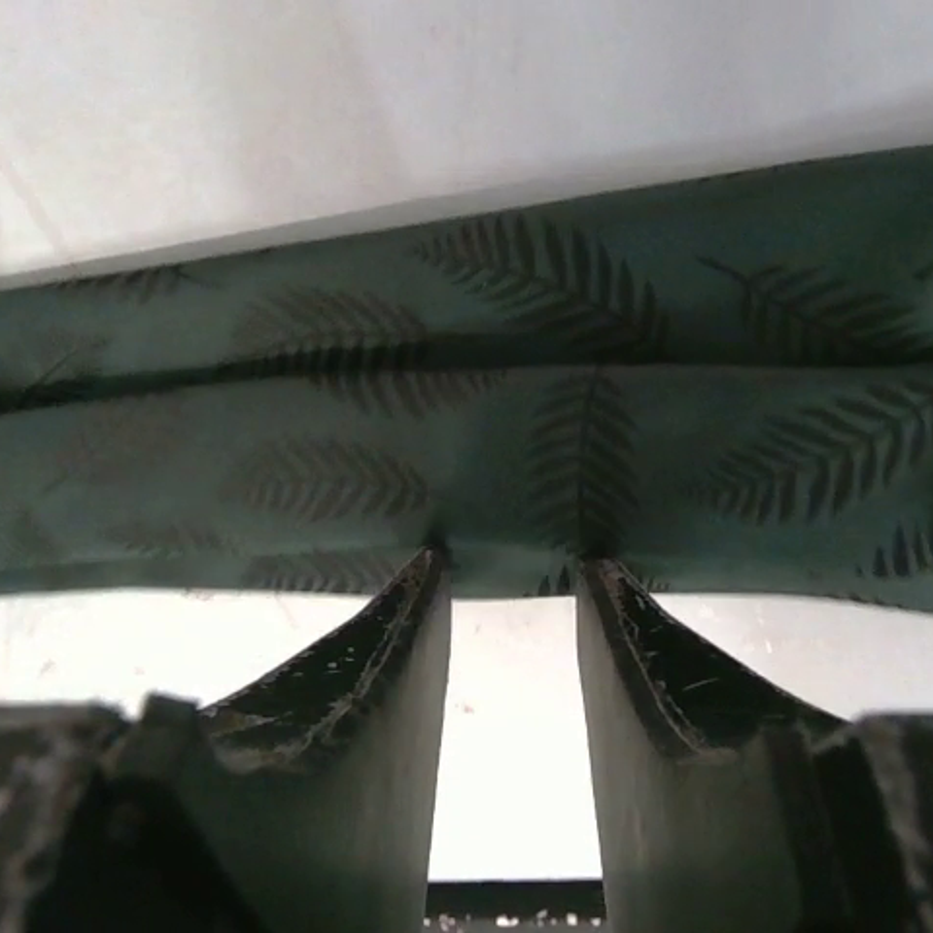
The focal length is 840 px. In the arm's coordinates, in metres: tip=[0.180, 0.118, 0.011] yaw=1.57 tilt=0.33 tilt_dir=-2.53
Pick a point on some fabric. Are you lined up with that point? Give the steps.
Fabric: at (916, 378)
Spot straight below the gripper: (510, 568)
Offset right in the image ≈ 0.058 m
Offset up in the image ≈ 0.044 m
Image right, in the arm's axes = (cos(yaw), sin(yaw)) = (cos(1.57), sin(1.57)) = (0.001, 1.000)
Image up, in the arm's axes = (-sin(yaw), cos(yaw)) = (-1.000, 0.001)
Move = offset right × image right + offset up × image up = 0.058 × (0.001, 1.000) + 0.044 × (-1.000, 0.001) = (-0.044, 0.058) m
Target = tip + move = (0.180, 0.118) + (-0.044, 0.058) = (0.136, 0.176) m
Distance to move = √((-0.044)² + 0.058²) = 0.073 m
Lined up (within 0.02 m)? 0.073 ≥ 0.02, so no
